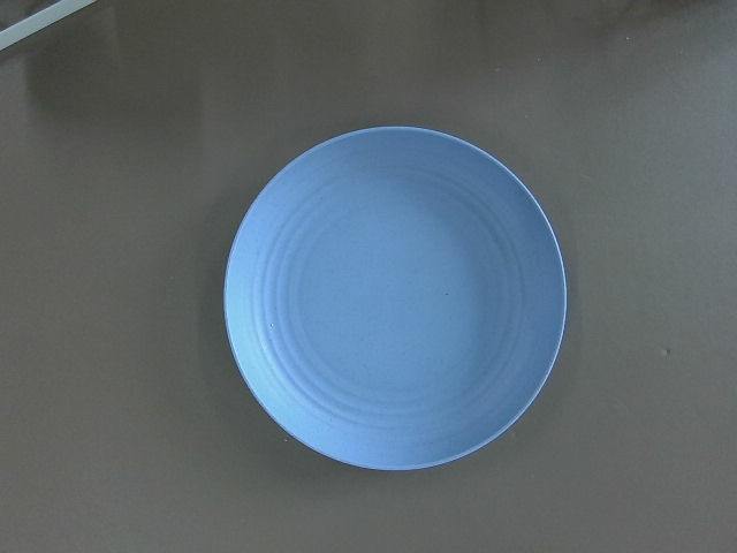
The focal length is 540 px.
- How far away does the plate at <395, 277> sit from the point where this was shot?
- 37.7cm.
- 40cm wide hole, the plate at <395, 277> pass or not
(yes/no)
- yes
